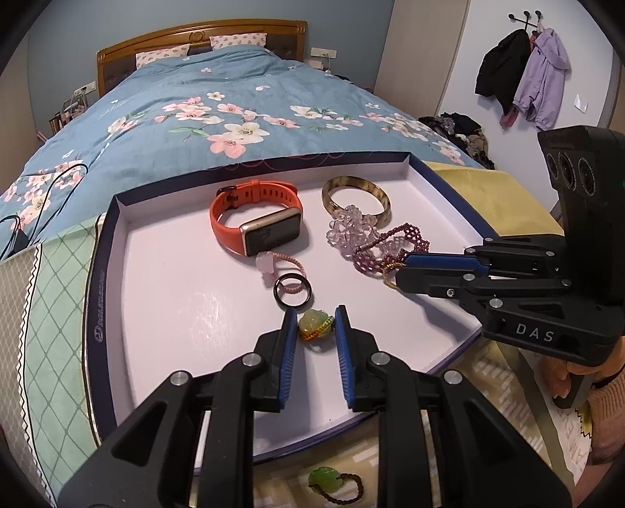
### If you stretched a string from pixel (191, 67) straight to the pale jade pendant at (315, 325), how long would it be? Tell me briefly.
Straight-line distance, pixel (191, 67) to the pale jade pendant at (315, 325): 67.6 inches.

### How far is pixel (470, 88) from where the picture was taken? Tell me briefly.
The distance from the camera to pixel (470, 88) is 46.0 inches.

### Estimate the distance that separates pixel (163, 211) and pixel (133, 357). Tell me briefly.
From pixel (163, 211) to pixel (133, 357) it is 4.6 inches.

